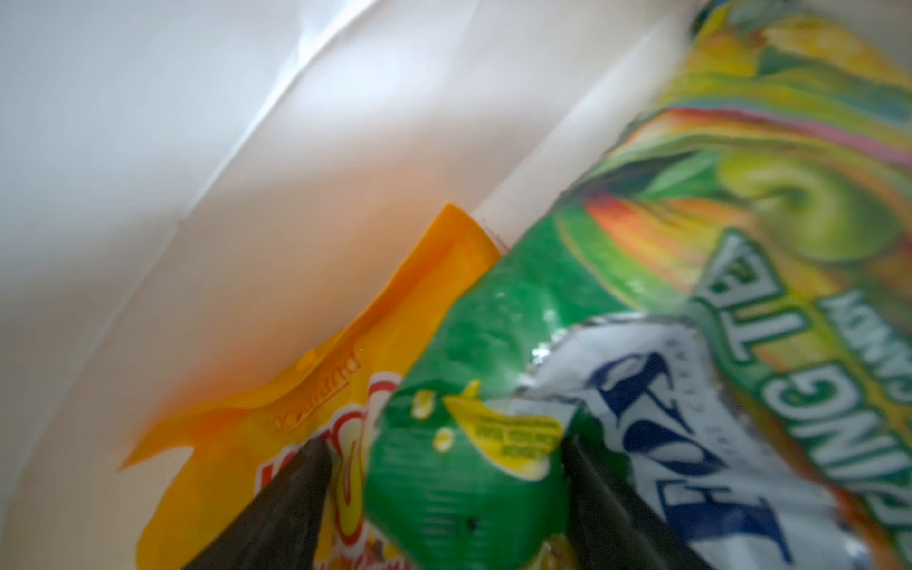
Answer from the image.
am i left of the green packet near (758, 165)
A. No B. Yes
B
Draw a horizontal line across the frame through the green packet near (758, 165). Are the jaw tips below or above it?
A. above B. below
B
